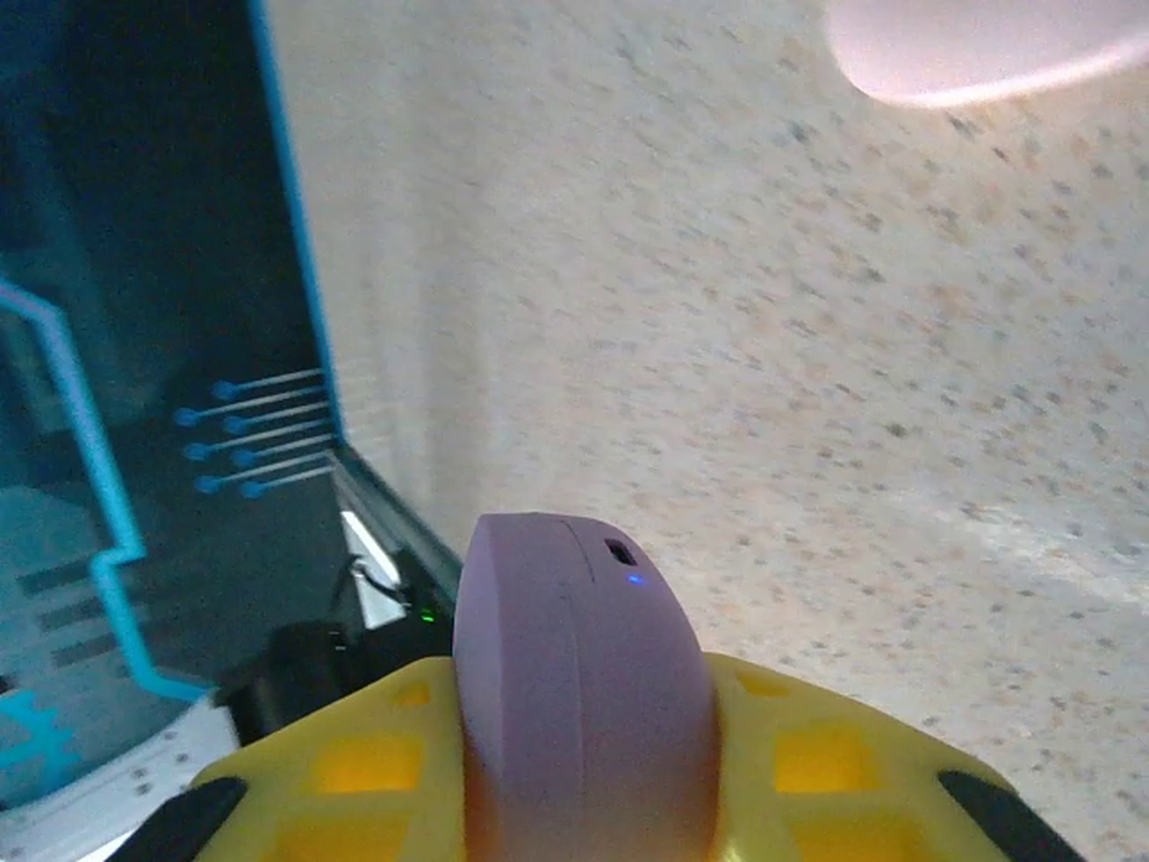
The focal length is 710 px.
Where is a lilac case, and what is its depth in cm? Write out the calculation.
Position in the image: (580, 668)
Endpoints: (458, 687), (711, 687)
Span in pixels = 711 - 458 = 253 px
Actual span ≈ 2.9 cm
Distance from the camera = focal length · actual span / span in pixels = 710 · 2.9 / 253 = 8.1 cm
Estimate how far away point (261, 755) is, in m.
0.070
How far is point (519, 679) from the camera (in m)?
0.074
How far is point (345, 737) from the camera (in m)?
0.071
